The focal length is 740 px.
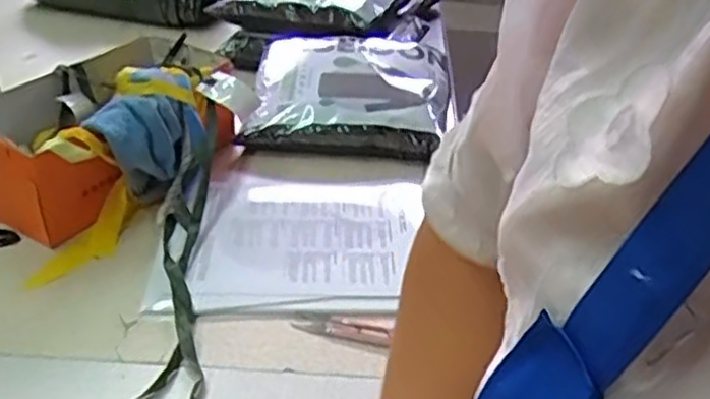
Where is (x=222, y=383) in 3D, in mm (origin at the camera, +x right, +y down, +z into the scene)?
(-117, 161, 648)

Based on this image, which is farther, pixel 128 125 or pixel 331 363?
pixel 128 125

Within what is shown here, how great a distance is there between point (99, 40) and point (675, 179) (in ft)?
4.518

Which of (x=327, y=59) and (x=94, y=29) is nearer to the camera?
(x=327, y=59)

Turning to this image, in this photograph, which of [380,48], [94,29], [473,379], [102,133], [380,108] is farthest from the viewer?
[94,29]

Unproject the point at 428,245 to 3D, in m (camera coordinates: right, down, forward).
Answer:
(0.046, 0.029, 0.457)

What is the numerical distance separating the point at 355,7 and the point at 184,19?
40.3 centimetres

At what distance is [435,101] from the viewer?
43.57 inches

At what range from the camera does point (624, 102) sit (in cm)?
24.4

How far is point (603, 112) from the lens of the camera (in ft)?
0.818

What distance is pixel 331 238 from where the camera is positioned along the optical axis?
2.708 ft

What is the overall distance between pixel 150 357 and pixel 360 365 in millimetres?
193

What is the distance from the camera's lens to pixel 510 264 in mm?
290

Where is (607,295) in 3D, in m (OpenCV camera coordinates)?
(0.079, 0.030, 0.230)

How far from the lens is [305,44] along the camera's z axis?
1.202m

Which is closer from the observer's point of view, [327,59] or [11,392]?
[11,392]

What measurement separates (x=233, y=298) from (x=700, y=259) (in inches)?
22.96

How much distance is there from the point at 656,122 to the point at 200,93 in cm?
76.6

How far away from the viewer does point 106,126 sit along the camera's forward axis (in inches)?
31.89

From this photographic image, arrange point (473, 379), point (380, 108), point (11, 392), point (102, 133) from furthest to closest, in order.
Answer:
point (380, 108)
point (102, 133)
point (11, 392)
point (473, 379)

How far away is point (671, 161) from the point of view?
21.8cm

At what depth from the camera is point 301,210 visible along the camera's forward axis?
0.908m

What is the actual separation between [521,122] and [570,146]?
3.89 inches
